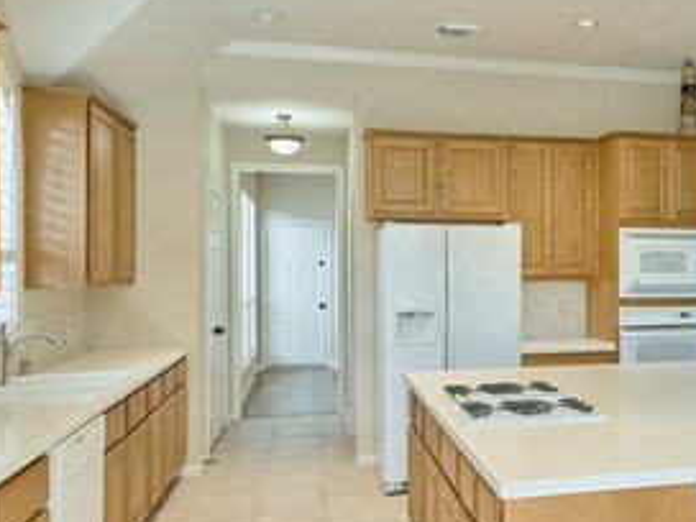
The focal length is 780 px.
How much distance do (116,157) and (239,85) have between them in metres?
1.00

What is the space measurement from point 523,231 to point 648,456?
331cm

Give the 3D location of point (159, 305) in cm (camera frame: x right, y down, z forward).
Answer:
(-118, 30, 551)

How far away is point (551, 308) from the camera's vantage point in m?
5.50

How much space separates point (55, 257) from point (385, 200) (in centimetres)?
189

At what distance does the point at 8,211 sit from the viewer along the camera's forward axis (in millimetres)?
4103

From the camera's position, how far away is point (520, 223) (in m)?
5.14

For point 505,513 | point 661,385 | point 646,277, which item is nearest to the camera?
point 505,513

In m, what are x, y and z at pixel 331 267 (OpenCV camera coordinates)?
(-0.14, 0.08, 10.37)

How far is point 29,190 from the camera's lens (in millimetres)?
4315

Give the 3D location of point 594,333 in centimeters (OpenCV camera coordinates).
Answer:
(179, 53, 536)

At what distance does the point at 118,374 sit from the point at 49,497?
4.23 feet

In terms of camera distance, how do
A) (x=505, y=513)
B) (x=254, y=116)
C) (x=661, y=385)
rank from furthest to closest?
(x=254, y=116) > (x=661, y=385) > (x=505, y=513)

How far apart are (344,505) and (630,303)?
2.22 m

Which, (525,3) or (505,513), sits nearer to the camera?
(505,513)

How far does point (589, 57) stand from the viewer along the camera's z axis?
5.15m

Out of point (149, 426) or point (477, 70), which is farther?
point (477, 70)

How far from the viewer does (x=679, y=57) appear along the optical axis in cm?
500

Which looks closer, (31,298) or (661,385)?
(661,385)

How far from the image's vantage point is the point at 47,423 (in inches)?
115

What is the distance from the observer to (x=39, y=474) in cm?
271

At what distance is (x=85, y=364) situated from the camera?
15.2 ft

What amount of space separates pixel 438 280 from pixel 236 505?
1766 millimetres
